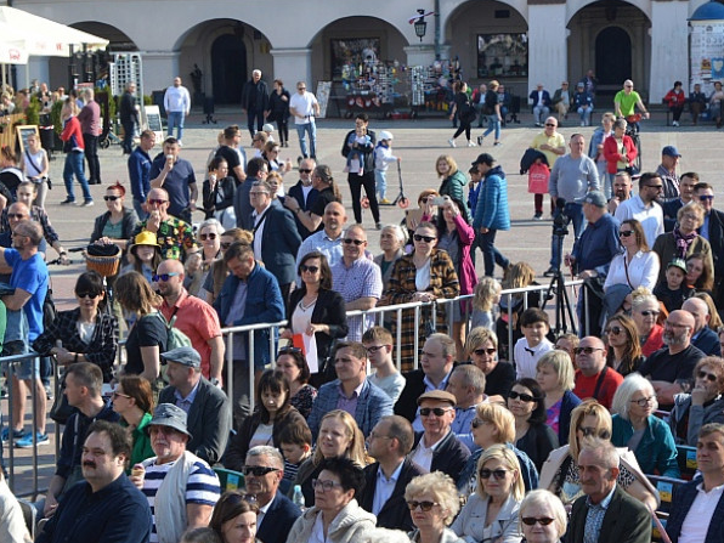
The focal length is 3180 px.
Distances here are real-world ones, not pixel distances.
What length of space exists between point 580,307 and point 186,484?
11.5m

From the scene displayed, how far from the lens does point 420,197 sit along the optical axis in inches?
1091

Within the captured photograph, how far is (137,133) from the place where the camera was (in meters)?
72.4

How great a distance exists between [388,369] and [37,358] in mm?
3315

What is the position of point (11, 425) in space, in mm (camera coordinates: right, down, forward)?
(-2322, 1022, 21037)

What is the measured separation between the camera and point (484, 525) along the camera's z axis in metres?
15.3

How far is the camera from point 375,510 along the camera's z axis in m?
16.1

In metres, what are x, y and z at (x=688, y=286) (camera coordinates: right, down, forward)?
(2.51, 0.11, 24.49)

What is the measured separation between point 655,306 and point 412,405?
246 centimetres

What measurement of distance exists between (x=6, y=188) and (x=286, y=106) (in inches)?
1607

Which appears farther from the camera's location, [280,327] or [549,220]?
[549,220]

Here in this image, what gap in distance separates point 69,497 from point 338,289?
309 inches

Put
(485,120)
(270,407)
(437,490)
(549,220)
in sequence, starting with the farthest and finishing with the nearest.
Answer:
(485,120) > (549,220) > (270,407) > (437,490)

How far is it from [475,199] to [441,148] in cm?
3806

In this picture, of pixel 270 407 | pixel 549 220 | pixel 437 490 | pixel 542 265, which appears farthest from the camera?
pixel 549 220

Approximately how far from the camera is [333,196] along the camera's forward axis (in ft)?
101

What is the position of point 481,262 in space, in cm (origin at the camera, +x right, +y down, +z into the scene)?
(142, -10, 3787)

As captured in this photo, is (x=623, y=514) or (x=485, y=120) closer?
(x=623, y=514)

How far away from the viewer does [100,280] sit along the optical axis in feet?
72.8

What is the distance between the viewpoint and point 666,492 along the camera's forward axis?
1686 cm

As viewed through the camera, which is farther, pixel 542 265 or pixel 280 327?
pixel 542 265

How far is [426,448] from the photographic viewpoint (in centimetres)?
1677

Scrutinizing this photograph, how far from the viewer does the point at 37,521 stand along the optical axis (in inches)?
681
